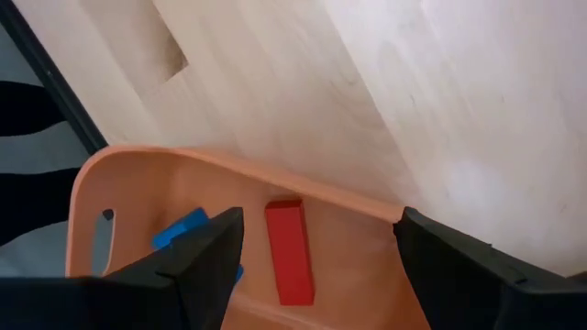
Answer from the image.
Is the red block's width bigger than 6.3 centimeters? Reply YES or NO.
NO.

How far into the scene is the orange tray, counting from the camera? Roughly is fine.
Approx. 18 centimeters.

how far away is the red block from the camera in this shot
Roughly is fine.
Approx. 21 centimeters.

